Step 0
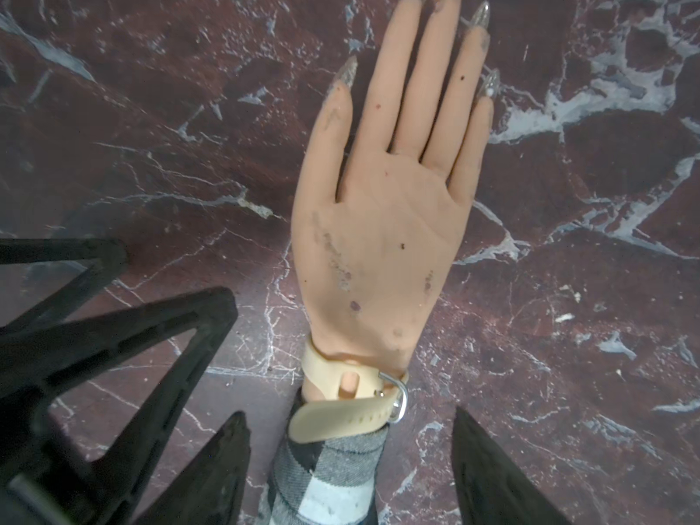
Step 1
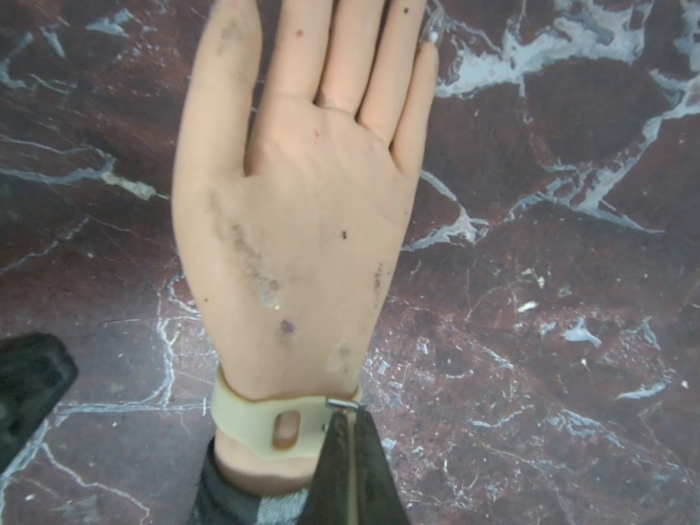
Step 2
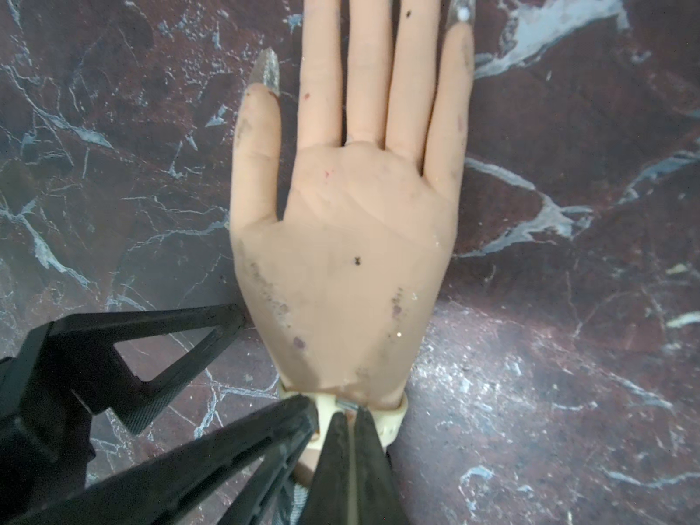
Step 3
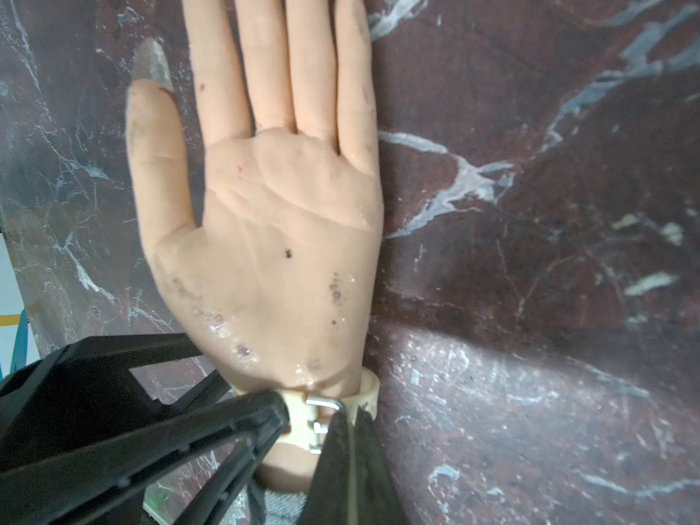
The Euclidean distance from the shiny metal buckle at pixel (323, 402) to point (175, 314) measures 0.060 m.
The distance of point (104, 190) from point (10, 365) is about 0.450 m.
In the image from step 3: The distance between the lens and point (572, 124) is 0.084 m.
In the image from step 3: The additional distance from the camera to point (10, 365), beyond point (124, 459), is 0.368 m.
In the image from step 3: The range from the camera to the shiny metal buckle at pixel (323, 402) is 0.104 m.
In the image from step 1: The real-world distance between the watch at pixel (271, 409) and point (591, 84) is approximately 0.192 m.
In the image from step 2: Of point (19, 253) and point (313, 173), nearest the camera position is point (313, 173).
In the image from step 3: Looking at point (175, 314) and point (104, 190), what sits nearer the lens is point (175, 314).
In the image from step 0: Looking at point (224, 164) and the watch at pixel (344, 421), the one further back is point (224, 164).
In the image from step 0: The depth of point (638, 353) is 0.187 m.
